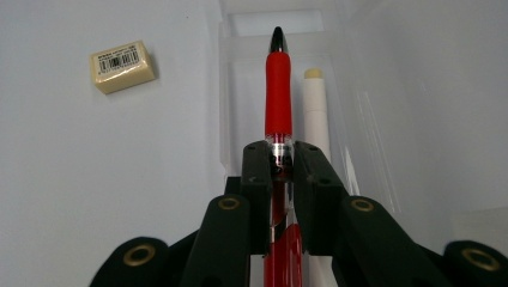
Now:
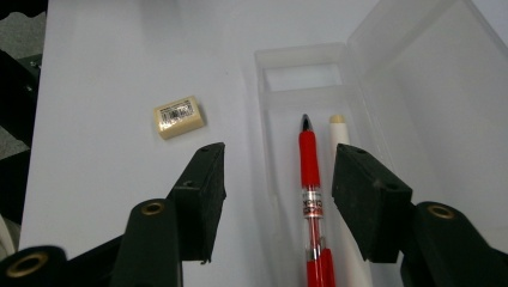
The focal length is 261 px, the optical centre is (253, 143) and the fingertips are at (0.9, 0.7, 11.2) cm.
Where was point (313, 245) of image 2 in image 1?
[274, 222]
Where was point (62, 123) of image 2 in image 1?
out of view
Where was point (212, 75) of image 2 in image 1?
[169, 19]
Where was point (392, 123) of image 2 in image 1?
[378, 77]
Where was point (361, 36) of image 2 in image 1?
out of view
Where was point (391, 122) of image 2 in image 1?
[376, 76]
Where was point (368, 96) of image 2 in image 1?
[352, 45]
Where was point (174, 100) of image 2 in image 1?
[117, 45]
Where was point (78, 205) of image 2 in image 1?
out of view
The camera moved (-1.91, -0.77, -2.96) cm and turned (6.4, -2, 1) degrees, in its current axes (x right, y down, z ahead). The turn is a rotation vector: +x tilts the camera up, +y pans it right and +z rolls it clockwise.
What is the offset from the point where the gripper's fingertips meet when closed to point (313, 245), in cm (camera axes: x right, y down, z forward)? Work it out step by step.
Same point in image 1: (274, 222)
Lens distortion: small
Corrected for the turn = (274, 222) rotated by (-6.4, 2, -1) degrees = (286, 255)
Disparity in x = 286 - 313 = -27 px
Pixels from centre = 286 - 253 = 33 px
Depth = (focal length × move right - pixels from centre × move ahead) / disparity = (261 × (-1.91) - 33 × (-2.96)) / (-27) = (-498.51 - (-97.68)) / (-27) = -400.83 / (-27) = 14.8 cm
Right of the camera = (x - centre x) × depth / focal length = (313 - 253) × 14.8 / 261 = 3.4 cm
Down from the camera = (y - centre y) × depth / focal length = (245 - 143) × 14.8 / 261 = 5.8 cm
From the fingertips = (right, down, depth) - fingertips = (3.4, 5.8, 14.8) - (0.9, 0.7, 11.2) = (2.5, 5.1, 3.6) cm
Between the fingers? no
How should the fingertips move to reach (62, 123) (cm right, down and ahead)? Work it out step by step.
Same point in image 1: out of view, so can't triangulate
Depth ≈ 20.7 cm
Right of the camera ≈ -15.3 cm
Down from the camera ≈ -1.6 cm
From the fingertips = (right, down, depth) - fingertips = (-15.3, -1.6, 20.7) - (0.9, 0.7, 11.2) = (-16.2, -2.3, 9.5) cm
Between the fingers? no
